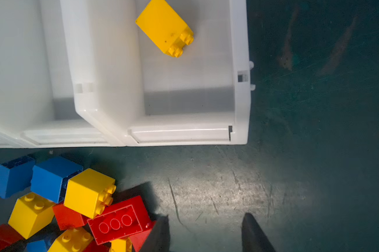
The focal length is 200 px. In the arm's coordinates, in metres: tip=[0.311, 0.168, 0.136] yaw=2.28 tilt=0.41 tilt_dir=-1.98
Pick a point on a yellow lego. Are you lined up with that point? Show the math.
Yellow lego: at (164, 24)
Spot straight below the gripper: (219, 153)
Gap right in the picture ≈ -0.048 m
Gap up in the picture ≈ 0.120 m
Picture right, in the arm's axes = (cos(yaw), sin(yaw)) = (cos(2.28), sin(2.28)) = (-0.651, 0.759)
Picture up, in the arm's axes = (-sin(yaw), cos(yaw)) = (-0.759, -0.651)
Move = gap right · picture right + gap up · picture up = -0.048 · (-0.651, 0.759) + 0.120 · (-0.759, -0.651) = (-0.060, -0.115) m
New position = tip + move = (0.311, 0.168) + (-0.060, -0.115) = (0.251, 0.053) m
Length of the move = √((-0.060)² + (-0.115)²) = 0.130 m
Lined up (within 0.02 m)? 0.130 ≥ 0.02, so no
